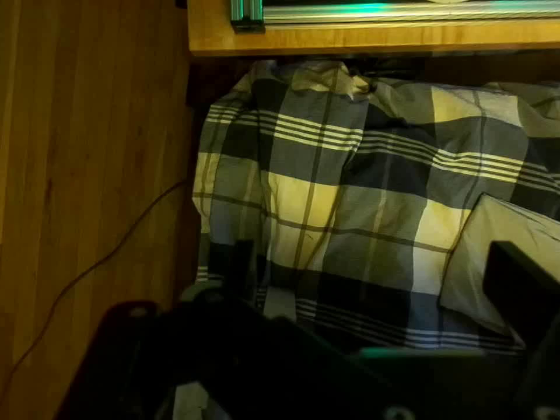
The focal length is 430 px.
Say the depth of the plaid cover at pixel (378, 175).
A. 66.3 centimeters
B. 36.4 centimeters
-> A.
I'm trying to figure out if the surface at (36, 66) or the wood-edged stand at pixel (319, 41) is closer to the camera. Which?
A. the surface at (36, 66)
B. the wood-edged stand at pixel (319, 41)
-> B.
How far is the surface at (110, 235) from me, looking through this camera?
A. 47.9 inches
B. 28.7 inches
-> A.
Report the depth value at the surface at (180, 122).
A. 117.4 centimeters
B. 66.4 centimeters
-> A.
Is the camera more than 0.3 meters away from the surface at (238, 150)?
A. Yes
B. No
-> A.
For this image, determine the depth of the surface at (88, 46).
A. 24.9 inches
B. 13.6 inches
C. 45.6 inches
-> C.
